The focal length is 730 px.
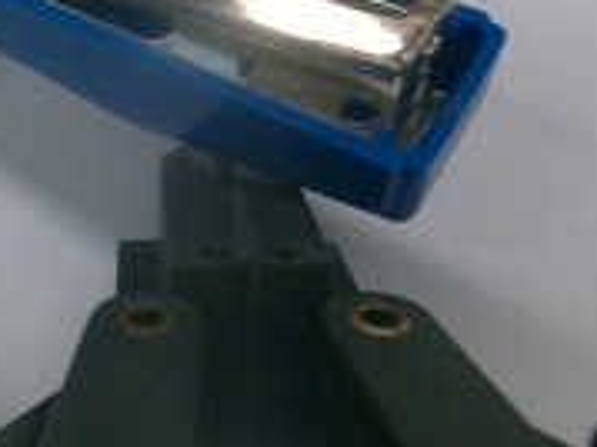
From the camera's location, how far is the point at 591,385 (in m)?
0.115

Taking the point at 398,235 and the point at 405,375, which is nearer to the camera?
the point at 405,375

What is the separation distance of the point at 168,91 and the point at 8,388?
0.051m

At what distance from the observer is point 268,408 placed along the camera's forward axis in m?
0.077

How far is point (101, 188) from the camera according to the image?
0.117 metres

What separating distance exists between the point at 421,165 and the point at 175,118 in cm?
2.7

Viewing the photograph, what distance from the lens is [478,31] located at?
0.078 meters

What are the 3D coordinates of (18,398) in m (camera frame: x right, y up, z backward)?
(-0.040, -0.025, -0.100)

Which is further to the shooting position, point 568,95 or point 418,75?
point 568,95

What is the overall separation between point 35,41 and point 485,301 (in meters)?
0.077

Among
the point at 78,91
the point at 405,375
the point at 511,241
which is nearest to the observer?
the point at 405,375

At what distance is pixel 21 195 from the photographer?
114 millimetres

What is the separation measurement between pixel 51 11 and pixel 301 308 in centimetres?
5.1

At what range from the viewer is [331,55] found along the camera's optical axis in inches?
2.91

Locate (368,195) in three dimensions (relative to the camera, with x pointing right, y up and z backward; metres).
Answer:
(0.007, 0.003, -0.077)

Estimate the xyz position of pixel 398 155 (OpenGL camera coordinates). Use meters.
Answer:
(0.010, 0.007, -0.076)

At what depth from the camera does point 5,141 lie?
0.118m

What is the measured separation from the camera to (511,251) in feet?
0.405

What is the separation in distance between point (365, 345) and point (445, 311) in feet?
0.171

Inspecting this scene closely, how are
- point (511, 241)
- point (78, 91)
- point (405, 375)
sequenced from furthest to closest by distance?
point (511, 241)
point (78, 91)
point (405, 375)

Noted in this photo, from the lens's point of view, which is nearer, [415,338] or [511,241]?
[415,338]

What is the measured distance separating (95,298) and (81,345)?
0.045m

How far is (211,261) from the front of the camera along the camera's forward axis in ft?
0.243
